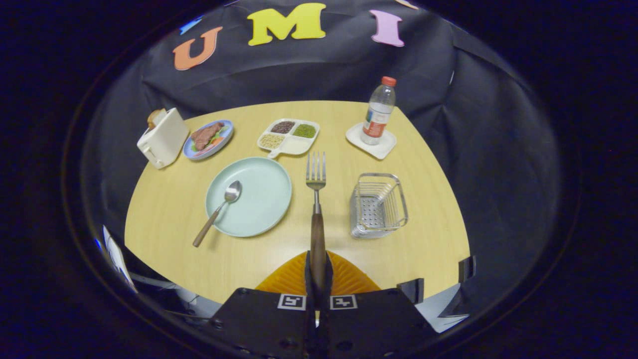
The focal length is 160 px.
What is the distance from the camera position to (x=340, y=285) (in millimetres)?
80

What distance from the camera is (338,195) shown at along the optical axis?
0.346 meters

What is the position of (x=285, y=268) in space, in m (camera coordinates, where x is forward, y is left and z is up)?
(0.101, 0.028, -0.073)

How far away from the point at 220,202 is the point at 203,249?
136 mm

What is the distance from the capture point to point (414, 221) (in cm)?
30.1

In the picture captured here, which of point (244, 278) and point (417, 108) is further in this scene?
point (417, 108)

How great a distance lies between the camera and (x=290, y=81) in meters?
0.587

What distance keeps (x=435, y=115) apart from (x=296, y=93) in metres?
0.804

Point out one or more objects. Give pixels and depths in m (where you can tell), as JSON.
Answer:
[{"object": "shiny metal fork", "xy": [316, 171]}, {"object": "glossy metal spoon", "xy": [232, 191], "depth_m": 0.325}, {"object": "cutlery holder", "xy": [377, 206], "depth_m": 0.324}, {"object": "smooth matt plate", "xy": [264, 210], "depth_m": 0.314}, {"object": "bench", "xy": [169, 210]}]

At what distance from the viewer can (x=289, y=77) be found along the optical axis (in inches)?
22.25

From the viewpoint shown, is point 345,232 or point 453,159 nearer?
point 345,232

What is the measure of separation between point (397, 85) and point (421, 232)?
0.780 meters

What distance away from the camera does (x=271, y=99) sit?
663 millimetres

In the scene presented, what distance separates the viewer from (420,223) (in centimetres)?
29.6

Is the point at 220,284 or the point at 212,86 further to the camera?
the point at 212,86

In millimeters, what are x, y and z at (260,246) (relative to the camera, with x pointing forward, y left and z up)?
(268, 120, -140)

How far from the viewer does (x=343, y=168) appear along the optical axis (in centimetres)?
39.2

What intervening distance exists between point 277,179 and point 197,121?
678 mm
